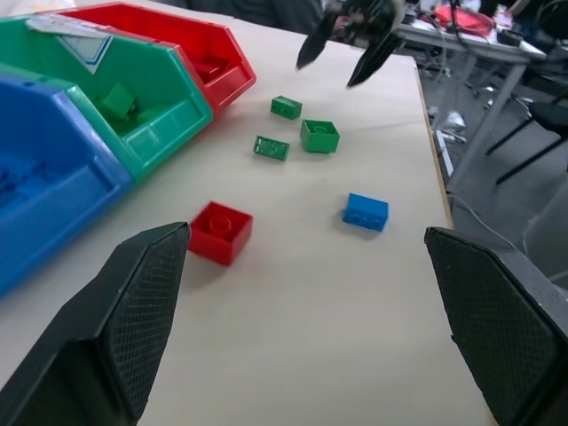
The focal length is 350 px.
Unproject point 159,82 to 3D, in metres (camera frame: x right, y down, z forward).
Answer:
(-0.103, -0.111, 0.290)

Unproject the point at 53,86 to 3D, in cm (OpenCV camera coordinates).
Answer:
(-12.7, -7.1, 19.2)

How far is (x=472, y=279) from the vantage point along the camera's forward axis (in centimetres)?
7.8

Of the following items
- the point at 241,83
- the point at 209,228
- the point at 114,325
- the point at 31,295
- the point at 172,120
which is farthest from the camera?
the point at 241,83

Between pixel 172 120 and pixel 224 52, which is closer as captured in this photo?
pixel 172 120

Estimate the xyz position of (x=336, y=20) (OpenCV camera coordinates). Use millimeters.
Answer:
(56, -203, 363)

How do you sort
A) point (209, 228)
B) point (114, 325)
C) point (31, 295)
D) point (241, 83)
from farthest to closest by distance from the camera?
point (241, 83) > point (209, 228) > point (31, 295) > point (114, 325)

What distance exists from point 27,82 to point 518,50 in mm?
1533

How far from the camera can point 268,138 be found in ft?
1.05

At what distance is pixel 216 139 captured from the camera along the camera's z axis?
333 millimetres

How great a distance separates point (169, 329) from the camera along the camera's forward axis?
84 mm

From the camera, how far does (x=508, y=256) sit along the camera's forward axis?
72 millimetres

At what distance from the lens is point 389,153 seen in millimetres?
365

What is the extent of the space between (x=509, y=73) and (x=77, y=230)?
5.195ft

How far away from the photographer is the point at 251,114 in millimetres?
388

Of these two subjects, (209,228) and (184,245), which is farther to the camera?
(209,228)

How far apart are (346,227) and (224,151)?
5.25 inches

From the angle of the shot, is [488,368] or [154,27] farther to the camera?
[154,27]

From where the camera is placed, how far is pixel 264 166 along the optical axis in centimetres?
31.1

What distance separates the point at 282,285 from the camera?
209mm

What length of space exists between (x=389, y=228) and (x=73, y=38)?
0.988 feet

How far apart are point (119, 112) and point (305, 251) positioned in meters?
0.20

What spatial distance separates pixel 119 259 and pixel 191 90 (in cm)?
24.8
